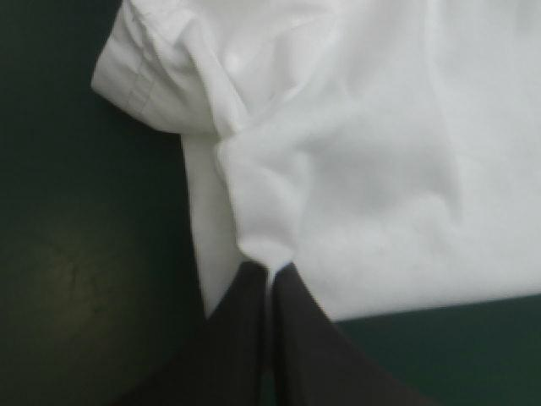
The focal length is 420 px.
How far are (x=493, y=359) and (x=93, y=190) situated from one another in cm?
17.5

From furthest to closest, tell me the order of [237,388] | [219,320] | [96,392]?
[96,392], [219,320], [237,388]

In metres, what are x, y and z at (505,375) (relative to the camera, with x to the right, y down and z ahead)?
(0.097, 0.079, 0.172)

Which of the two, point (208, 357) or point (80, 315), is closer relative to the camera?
point (208, 357)

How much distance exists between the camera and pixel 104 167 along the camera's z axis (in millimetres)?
167

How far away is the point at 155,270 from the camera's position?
16.7cm

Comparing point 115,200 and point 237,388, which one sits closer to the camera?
point 237,388

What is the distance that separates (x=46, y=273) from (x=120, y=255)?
2.9cm

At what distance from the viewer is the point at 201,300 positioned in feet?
0.55

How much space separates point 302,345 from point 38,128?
0.14m

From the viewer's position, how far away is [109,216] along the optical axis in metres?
0.17

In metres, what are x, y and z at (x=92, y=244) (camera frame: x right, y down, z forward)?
(-0.069, 0.024, 0.166)

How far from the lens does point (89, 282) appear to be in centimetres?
16.6

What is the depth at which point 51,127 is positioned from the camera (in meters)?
0.17

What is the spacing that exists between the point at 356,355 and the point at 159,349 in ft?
0.38

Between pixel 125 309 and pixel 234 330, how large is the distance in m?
0.10

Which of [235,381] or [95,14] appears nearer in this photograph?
[235,381]

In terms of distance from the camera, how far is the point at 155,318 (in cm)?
16.7

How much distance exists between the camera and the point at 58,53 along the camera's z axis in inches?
6.58

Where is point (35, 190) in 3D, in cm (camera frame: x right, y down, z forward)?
(-9.1, 0.3, 16.6)

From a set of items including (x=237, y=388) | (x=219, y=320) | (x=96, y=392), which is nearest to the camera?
(x=237, y=388)

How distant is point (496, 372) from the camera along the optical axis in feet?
0.56

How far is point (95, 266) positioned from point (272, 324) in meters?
0.09
